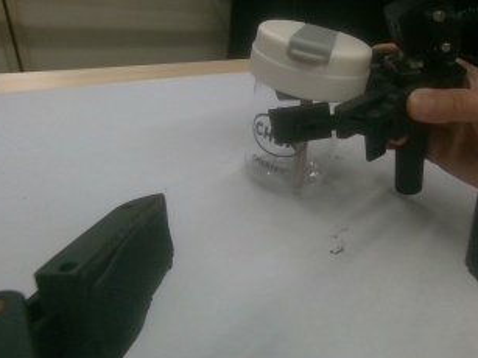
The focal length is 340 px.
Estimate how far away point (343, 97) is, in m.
0.214
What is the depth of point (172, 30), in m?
1.546
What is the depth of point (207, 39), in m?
1.709
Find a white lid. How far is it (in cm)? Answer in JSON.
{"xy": [309, 58], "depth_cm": 19.7}
